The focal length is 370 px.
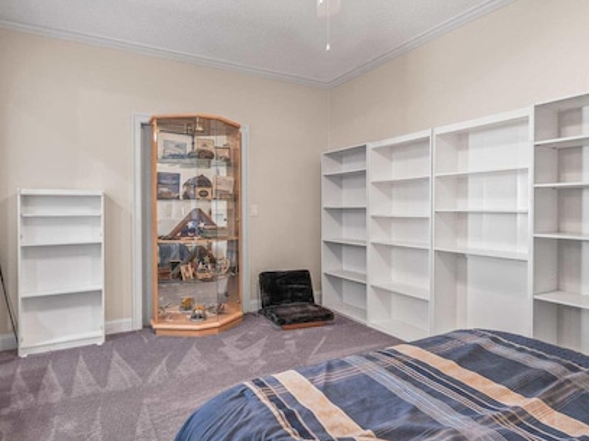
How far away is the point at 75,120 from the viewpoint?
323cm

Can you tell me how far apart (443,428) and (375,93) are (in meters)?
3.53

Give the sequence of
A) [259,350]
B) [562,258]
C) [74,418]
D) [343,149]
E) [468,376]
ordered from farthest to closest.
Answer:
[343,149] → [259,350] → [562,258] → [74,418] → [468,376]

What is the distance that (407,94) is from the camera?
3.66 meters

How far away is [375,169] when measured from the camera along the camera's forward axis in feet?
12.1

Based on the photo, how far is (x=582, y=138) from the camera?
7.39 feet

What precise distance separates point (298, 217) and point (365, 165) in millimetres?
1027

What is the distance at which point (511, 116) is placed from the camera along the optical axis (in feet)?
8.49

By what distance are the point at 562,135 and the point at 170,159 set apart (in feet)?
10.3

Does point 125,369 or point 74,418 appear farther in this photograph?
point 125,369

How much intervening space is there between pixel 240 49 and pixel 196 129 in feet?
2.98

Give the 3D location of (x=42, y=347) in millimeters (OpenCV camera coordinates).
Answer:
(-2058, 1032, 2953)

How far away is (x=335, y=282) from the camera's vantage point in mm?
4377

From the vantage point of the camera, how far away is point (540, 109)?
2468 mm

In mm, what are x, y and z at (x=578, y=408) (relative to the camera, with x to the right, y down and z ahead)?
(869, 577, 1226)

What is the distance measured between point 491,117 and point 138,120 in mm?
3022

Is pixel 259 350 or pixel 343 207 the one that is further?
pixel 343 207

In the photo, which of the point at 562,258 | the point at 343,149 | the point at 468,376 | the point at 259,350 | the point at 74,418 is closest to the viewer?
the point at 468,376

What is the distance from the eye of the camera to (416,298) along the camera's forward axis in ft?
11.7

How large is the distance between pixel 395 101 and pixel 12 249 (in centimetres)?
377

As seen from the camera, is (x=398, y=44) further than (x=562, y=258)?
Yes

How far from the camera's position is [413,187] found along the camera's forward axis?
3609mm

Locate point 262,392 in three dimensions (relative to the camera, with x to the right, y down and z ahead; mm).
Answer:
(-110, 567, 1251)
